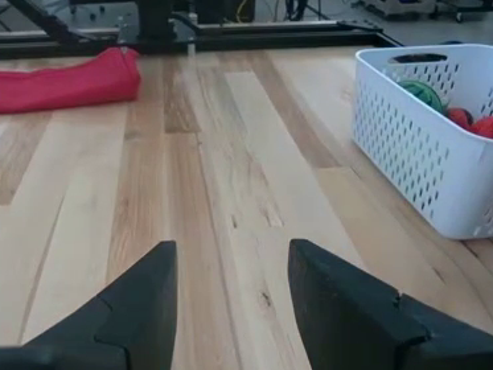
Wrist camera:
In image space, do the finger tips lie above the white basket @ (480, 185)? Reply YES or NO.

NO

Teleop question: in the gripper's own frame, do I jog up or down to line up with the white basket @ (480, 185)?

down

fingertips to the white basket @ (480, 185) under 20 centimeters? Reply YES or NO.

NO

